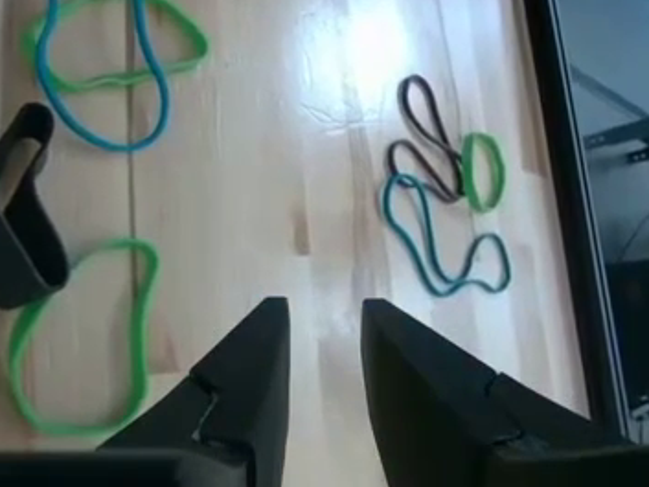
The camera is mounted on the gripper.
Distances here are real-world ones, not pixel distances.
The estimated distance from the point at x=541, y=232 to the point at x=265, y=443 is 40 cm.
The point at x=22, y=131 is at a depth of 17 cm.
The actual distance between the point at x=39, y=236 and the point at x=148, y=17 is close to 11 cm.
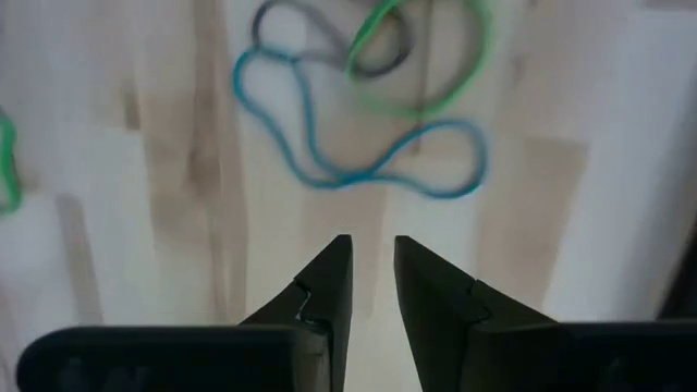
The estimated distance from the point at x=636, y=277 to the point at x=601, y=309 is 2 cm.
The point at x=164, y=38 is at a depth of 17 cm.
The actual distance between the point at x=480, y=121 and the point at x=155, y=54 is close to 16 cm.
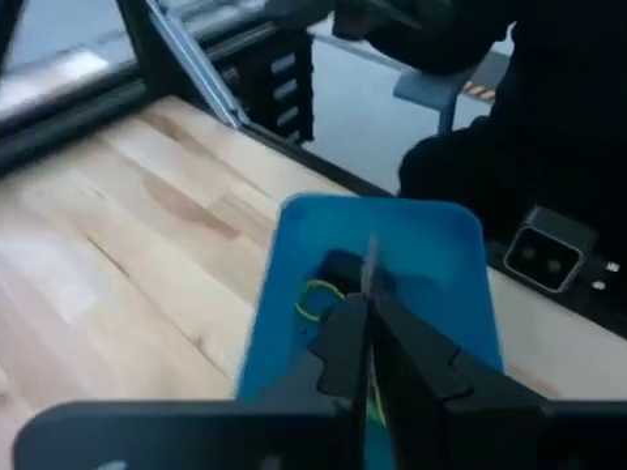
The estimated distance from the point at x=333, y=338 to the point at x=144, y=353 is 24 cm.
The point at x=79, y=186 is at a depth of 39 cm.
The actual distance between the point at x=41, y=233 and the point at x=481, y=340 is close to 35 cm.
